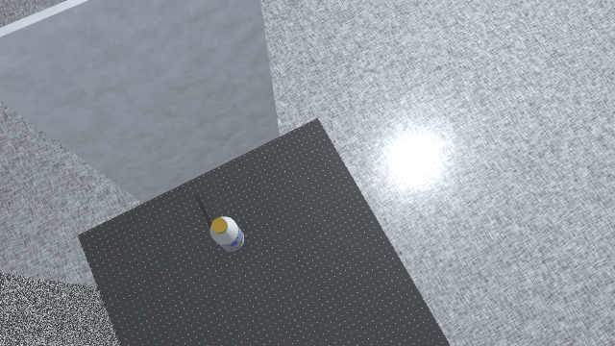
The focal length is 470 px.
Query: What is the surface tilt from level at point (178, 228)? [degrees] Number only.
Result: 0
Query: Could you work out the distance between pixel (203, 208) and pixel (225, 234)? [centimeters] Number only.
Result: 18
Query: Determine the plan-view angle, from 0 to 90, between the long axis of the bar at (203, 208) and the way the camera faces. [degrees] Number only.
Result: 28
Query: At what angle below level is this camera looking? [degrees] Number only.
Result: 73
